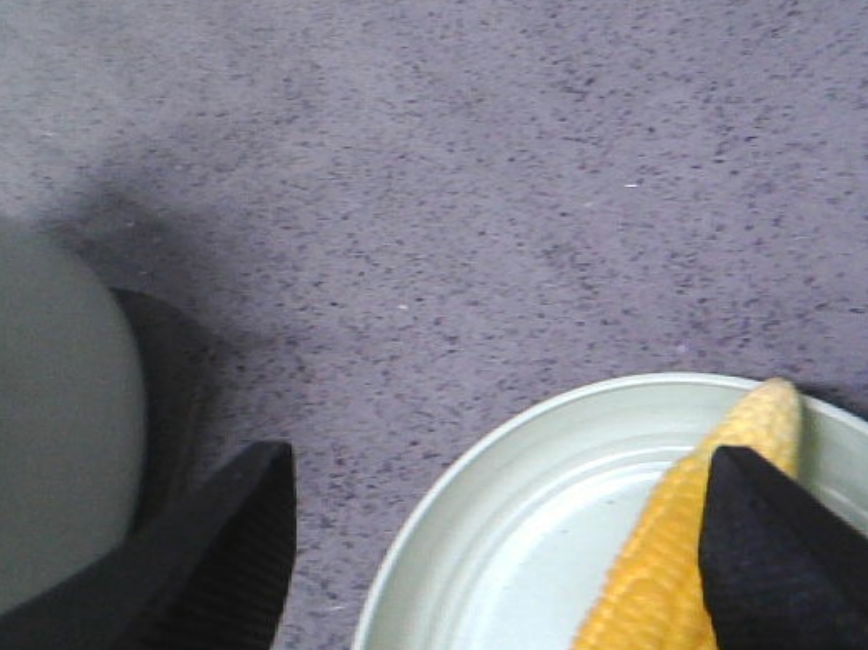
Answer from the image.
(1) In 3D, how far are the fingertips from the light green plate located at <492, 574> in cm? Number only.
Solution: 16
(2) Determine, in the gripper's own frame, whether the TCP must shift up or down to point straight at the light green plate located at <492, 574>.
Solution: down
